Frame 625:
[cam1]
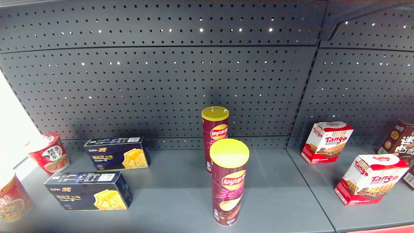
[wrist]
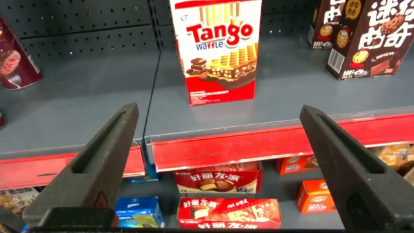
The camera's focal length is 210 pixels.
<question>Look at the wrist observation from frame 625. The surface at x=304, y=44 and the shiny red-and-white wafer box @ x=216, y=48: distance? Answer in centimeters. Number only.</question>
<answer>27.5</answer>
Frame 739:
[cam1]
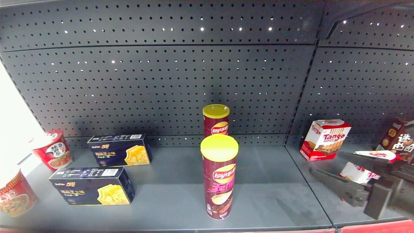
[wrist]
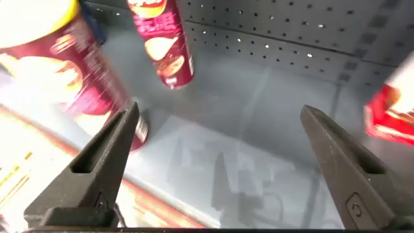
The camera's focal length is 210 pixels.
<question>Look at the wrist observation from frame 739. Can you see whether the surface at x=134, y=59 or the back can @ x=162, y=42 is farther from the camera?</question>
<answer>surface at x=134, y=59</answer>
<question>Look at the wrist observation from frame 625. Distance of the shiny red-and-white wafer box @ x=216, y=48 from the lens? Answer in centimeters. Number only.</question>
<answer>26.8</answer>
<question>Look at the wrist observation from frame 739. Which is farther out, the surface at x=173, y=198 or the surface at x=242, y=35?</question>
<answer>surface at x=242, y=35</answer>
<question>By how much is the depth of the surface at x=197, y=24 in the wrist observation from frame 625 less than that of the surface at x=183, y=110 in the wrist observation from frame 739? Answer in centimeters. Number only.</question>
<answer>12.6</answer>
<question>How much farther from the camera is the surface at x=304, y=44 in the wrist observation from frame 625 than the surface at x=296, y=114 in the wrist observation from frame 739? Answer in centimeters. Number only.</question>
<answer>10.4</answer>
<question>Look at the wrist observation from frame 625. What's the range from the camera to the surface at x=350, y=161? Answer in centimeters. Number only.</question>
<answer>8.0</answer>
